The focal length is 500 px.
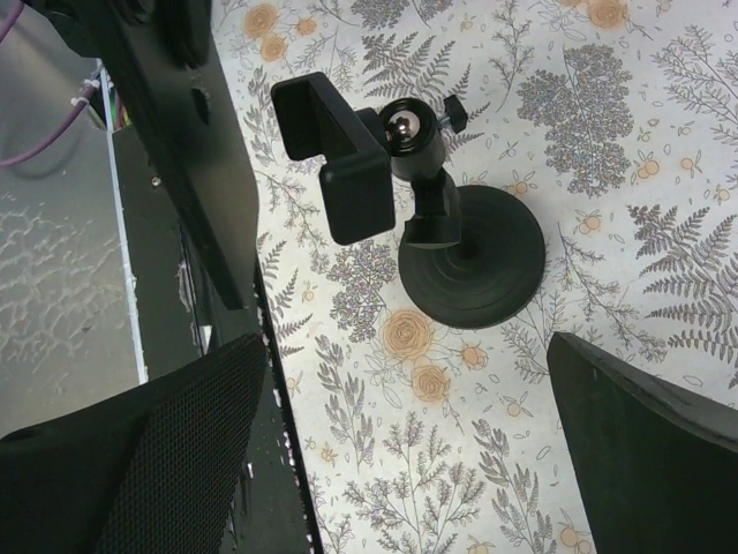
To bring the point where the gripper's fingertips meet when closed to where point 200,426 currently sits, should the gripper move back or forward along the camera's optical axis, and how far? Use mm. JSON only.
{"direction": "back", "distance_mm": 41}

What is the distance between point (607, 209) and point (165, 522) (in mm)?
356

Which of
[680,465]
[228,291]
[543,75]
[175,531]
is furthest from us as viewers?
[543,75]

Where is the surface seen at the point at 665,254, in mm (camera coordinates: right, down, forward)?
(212, -16, 338)

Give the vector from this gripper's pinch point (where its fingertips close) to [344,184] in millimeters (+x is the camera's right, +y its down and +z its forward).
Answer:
(-20, -51, 22)

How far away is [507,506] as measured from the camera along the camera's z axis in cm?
33.6

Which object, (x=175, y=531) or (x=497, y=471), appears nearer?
(x=175, y=531)

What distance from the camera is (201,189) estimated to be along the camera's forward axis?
0.150m

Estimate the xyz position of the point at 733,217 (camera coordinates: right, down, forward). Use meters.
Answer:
(0.257, -0.042, 0.328)

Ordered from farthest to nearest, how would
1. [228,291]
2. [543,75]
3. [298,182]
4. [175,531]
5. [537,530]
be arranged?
1. [298,182]
2. [543,75]
3. [537,530]
4. [228,291]
5. [175,531]

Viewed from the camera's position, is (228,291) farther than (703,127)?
No

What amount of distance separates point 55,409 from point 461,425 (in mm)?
379

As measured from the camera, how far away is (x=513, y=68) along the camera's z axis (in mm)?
411

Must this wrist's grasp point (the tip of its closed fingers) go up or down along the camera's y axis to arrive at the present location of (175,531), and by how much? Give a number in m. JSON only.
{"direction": "down", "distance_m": 0.028}

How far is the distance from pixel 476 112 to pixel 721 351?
258 millimetres

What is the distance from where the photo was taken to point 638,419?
89 mm

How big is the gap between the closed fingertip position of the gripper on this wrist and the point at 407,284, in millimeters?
240

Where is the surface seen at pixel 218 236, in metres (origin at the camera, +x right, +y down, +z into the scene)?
(-0.047, -0.013, 0.161)

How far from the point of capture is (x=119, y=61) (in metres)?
0.118

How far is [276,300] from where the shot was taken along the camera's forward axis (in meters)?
0.435

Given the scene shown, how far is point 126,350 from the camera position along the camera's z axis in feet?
1.545

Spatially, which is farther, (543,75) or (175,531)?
(543,75)

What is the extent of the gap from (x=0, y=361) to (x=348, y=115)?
509mm

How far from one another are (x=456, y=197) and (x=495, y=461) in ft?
0.654

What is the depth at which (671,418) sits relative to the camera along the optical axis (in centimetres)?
7.9

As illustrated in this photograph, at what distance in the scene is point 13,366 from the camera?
514 millimetres

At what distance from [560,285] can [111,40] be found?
0.319 m
